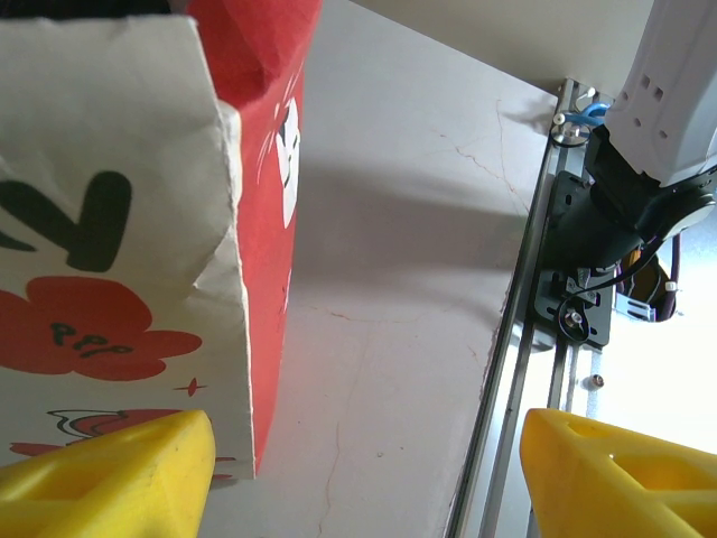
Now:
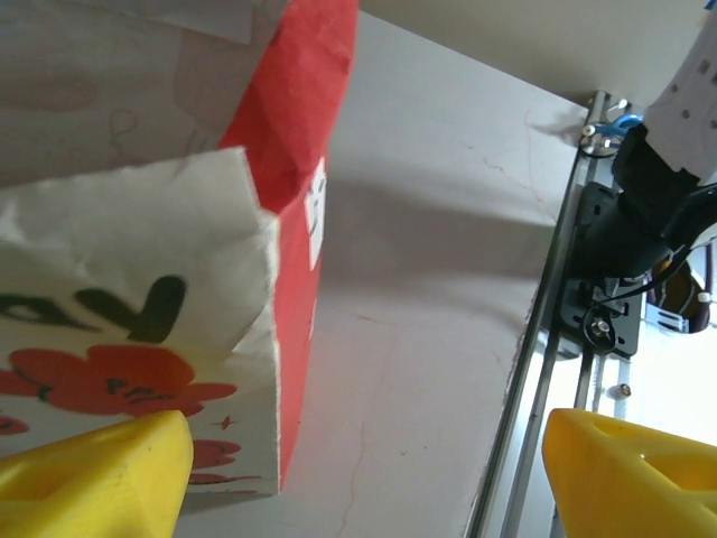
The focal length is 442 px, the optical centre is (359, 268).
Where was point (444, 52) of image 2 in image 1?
[414, 36]
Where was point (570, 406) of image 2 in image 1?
[545, 401]
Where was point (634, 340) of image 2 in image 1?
[606, 330]
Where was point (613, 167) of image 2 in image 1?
[584, 161]
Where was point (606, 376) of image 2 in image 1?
[580, 367]
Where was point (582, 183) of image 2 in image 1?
[553, 172]
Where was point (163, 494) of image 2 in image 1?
on the gripper
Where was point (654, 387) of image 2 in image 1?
[625, 376]
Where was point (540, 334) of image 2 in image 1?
[515, 327]
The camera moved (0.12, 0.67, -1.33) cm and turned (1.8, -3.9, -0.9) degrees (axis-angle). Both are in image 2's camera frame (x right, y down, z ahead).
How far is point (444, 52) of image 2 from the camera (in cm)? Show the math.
Same point in image 1: (414, 36)
Lens distortion: small
Without the rotation = (414, 36) rotated by (-1.8, 3.9, 0.9) degrees = (447, 52)
Parallax in x = 447 - 444 = 3 px, too small to triangulate
Depth by eye ≈ 58.6 cm
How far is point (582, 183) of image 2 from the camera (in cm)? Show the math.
Same point in image 1: (553, 172)
Lens distortion: small
Without the rotation = (553, 172) rotated by (-1.8, 3.9, 0.9) degrees = (590, 187)
Parallax in x = 590 - 582 = 8 px, too small to triangulate
Depth by eye ≈ 48.1 cm
